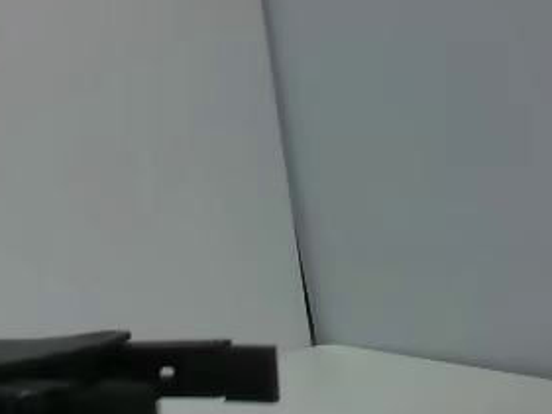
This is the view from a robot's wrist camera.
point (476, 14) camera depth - 79.7cm
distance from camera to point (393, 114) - 88.8cm
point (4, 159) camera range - 88.1cm
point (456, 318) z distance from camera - 87.7cm
